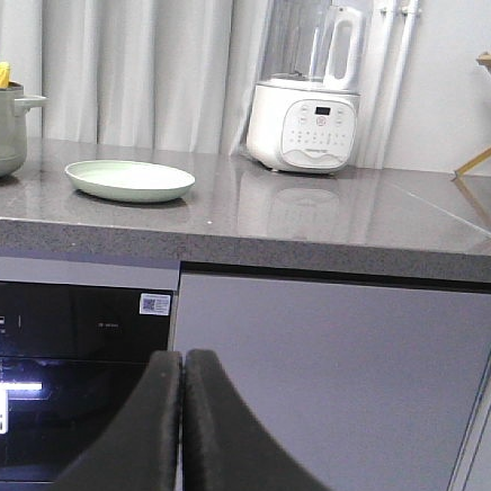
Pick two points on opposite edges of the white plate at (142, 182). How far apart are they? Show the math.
Physical size ≈ 18.3 cm
Edge pixels: (68, 176), (190, 186)
Size in pixels = sqrt((190 - 68)^2 + (186 - 176)^2) = 122 px
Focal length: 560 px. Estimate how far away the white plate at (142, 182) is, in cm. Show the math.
Depth = focal length * physical size / size in pixels = 560 * 18.3 / 122 = 84.0 cm
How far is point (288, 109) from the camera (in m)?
1.08
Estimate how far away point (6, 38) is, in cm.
119.3
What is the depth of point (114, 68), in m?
1.25
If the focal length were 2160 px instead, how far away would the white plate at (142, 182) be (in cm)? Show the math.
Depth = focal length * physical size / size in pixels = 2160 * 18.3 / 122 = 324.0 cm
